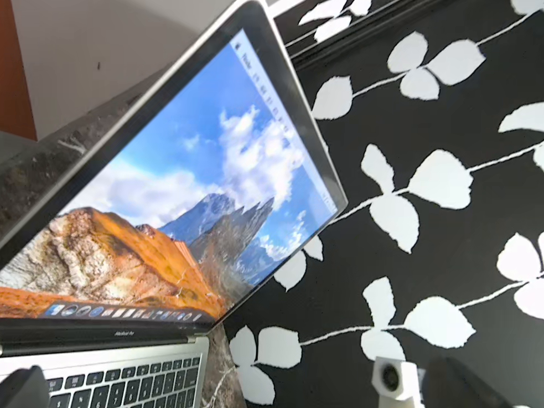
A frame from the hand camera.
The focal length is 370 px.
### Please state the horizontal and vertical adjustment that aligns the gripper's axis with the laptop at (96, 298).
7.9 cm left; 8.0 cm down

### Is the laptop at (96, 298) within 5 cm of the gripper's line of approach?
no

